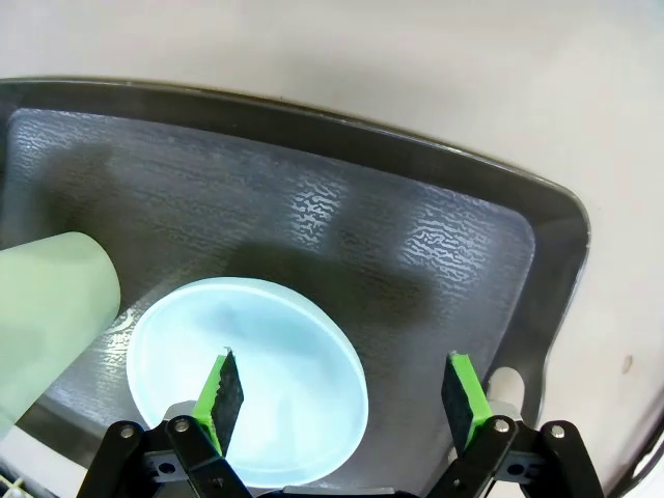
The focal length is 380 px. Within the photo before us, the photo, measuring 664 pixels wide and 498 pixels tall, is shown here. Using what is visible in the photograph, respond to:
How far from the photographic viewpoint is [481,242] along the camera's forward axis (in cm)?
18.4

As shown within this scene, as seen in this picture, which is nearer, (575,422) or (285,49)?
(285,49)

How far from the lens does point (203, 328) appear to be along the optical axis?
0.505ft

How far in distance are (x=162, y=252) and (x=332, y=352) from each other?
114mm

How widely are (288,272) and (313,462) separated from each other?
0.097 metres

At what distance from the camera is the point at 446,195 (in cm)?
17.9

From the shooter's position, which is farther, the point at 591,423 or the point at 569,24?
the point at 591,423

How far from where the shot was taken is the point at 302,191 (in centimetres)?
18.3

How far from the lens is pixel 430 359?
20.3 cm

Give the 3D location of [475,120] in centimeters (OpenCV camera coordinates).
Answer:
(7.1, -6.8, 17.1)

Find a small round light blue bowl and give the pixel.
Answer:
(249, 378)

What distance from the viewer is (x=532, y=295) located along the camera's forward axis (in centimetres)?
18.3

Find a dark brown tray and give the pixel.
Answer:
(414, 227)

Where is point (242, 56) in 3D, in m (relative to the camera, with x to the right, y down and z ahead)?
(-0.046, -0.102, 0.169)

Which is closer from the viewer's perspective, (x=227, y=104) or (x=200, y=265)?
(x=227, y=104)

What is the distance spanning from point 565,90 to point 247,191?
0.179 meters

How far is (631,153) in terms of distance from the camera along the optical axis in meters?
0.167

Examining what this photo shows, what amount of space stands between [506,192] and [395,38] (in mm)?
93

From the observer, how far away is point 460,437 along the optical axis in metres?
0.106
